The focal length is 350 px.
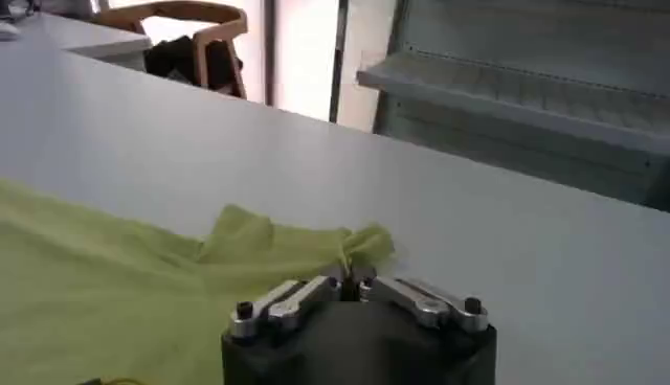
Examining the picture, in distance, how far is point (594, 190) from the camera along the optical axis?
1.140 meters

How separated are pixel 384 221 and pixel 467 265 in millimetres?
65

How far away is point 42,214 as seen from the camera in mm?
226

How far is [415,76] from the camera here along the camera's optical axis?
847 millimetres

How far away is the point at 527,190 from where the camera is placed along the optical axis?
31.5cm

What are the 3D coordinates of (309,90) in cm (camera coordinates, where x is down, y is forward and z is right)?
(-53.8, 171.7, -14.7)

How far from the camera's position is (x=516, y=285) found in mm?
218

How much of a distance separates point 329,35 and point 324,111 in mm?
351

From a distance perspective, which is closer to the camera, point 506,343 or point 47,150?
point 506,343

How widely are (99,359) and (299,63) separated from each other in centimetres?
168.7

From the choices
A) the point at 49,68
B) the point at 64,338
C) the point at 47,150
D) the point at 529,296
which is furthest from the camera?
the point at 49,68

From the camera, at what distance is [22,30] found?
1.890 feet

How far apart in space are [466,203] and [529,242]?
56 millimetres

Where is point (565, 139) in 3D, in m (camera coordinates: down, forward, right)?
(-0.191, 1.104, 0.729)

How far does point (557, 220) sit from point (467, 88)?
61.3cm

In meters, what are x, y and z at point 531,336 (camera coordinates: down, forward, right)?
(0.075, 0.188, 0.105)

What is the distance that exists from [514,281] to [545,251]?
1.91 inches

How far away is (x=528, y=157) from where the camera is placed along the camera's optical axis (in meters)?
1.182

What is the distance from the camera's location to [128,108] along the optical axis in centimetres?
37.1

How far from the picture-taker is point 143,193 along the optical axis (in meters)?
0.256

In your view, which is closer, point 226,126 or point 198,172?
point 198,172

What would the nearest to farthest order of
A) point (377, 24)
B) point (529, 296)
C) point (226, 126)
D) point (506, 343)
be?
point (506, 343) → point (529, 296) → point (226, 126) → point (377, 24)

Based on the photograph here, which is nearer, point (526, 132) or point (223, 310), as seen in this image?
point (223, 310)
